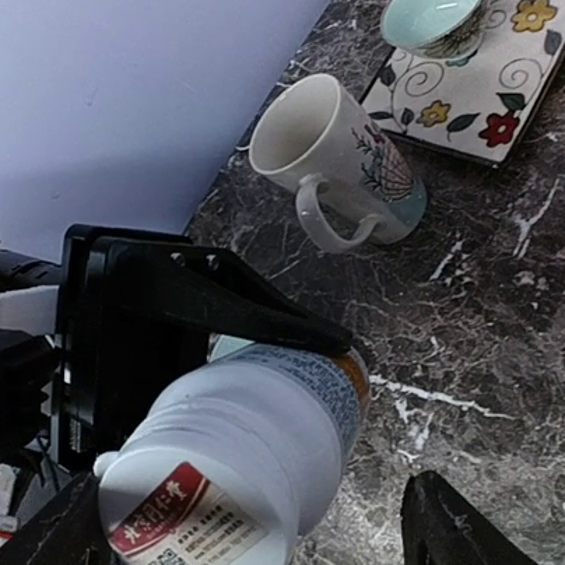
- After the bottle seen at column 230, row 471 and the white mug seen at column 347, row 178 trade places, the white mug seen at column 347, row 178 ends up on which side of where it started in the image, right or left?
- left
- If you set aside whichever of the white mug seen at column 347, row 178 and the red label seen at column 164, row 511 is farther from the camera, is the red label seen at column 164, row 511 what remains?
- yes
- From the camera's view, would pushing the white mug seen at column 347, row 178 on its left side make it slide toward the bottle seen at column 230, row 471?
- no
